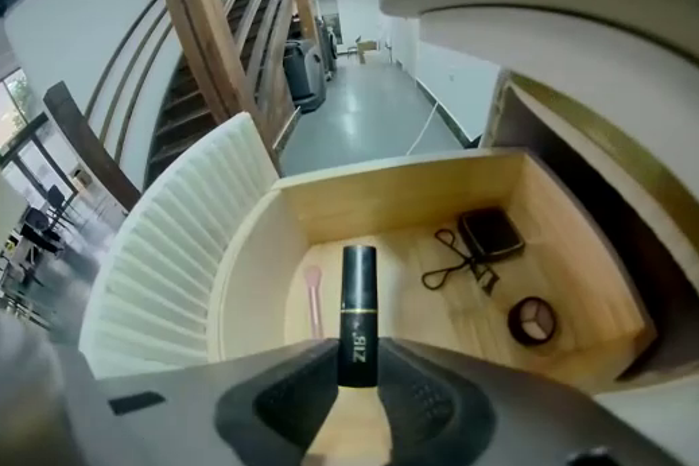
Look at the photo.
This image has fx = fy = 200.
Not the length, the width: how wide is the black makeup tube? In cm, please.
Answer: Approximately 2.0 centimeters.
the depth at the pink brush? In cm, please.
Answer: Approximately 24.3 centimeters.
